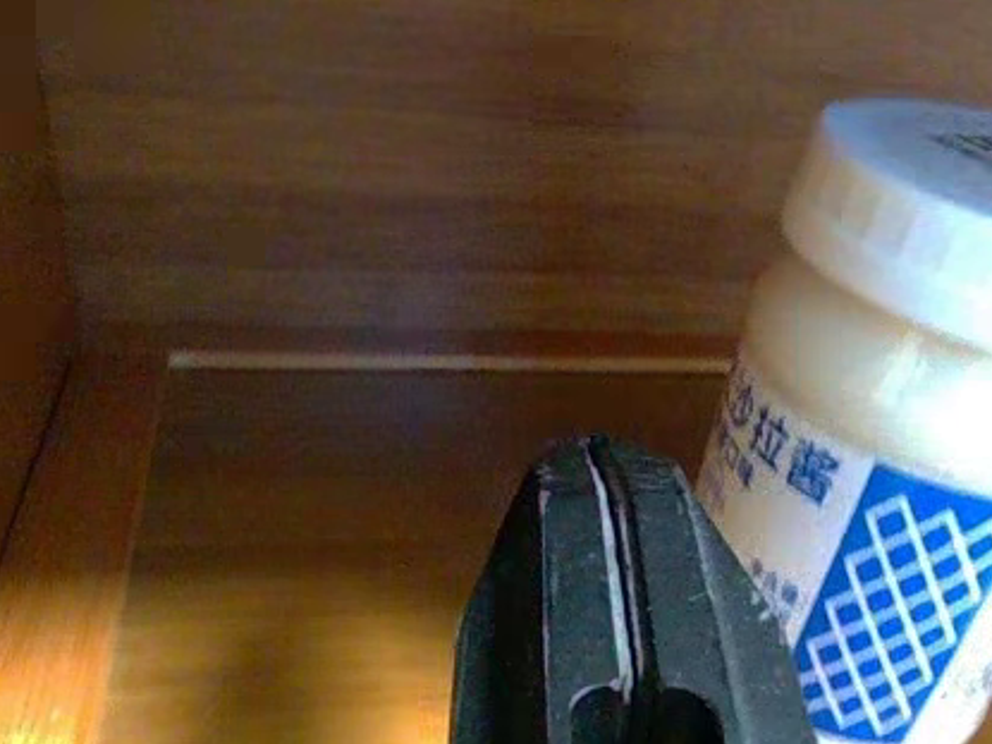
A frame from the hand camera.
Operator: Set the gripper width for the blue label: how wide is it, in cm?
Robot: I'd say 2.1 cm.
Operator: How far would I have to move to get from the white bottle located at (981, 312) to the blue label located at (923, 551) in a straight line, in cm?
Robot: It comes to 3.5 cm.
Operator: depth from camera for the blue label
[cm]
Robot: Roughly 12.5 cm.
